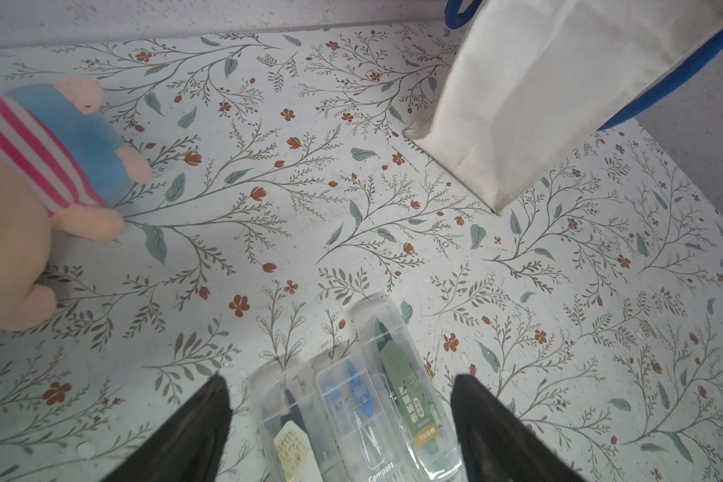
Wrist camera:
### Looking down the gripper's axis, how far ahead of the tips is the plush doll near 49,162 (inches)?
4.9 inches

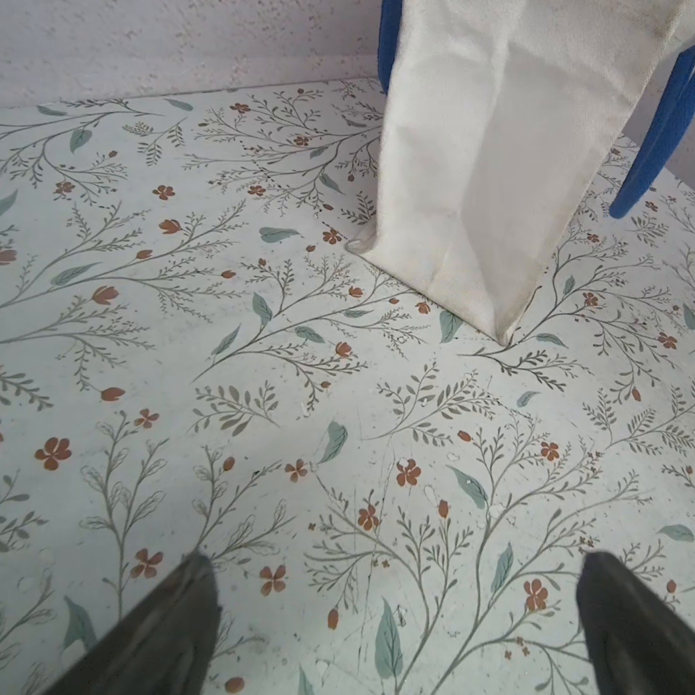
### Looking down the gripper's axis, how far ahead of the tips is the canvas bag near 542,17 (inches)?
8.1 inches

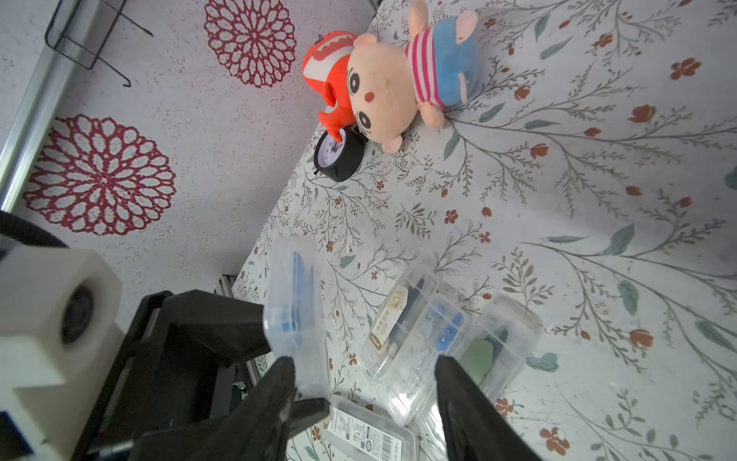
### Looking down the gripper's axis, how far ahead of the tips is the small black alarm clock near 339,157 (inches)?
14.0 inches

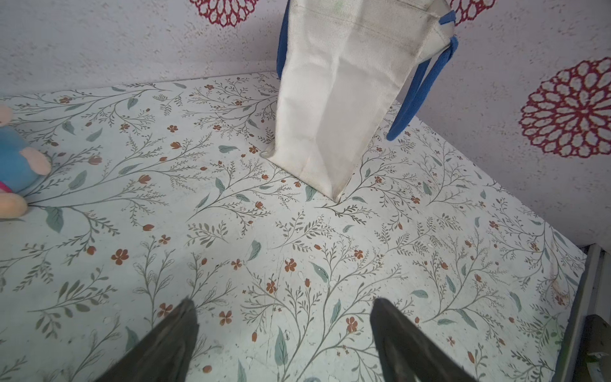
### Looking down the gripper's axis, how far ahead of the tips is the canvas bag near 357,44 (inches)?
7.8 inches

